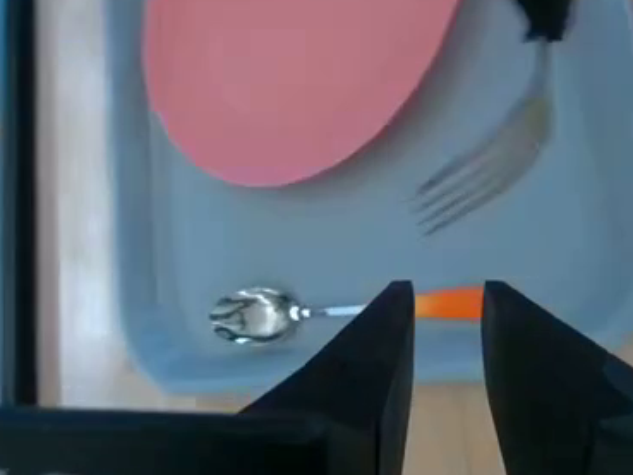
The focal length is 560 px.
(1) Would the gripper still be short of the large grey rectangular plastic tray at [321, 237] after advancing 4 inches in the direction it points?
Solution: Yes.
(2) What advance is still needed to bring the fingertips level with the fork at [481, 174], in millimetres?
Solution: Roughly 178 millimetres.
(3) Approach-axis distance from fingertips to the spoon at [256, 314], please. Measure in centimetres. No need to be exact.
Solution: 20 centimetres or so.
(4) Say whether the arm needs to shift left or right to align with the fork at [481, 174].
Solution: Easy: right.
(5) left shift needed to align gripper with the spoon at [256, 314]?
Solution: Yes.
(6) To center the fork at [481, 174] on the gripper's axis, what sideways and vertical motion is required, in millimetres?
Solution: To line the gripper up with the fork at [481, 174] in its own frame, it should move 35 millimetres to the right and 27 millimetres down.
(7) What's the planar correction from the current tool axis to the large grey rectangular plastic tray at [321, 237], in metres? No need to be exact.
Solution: You'd move 0.05 metres to the left and 0.08 metres down.
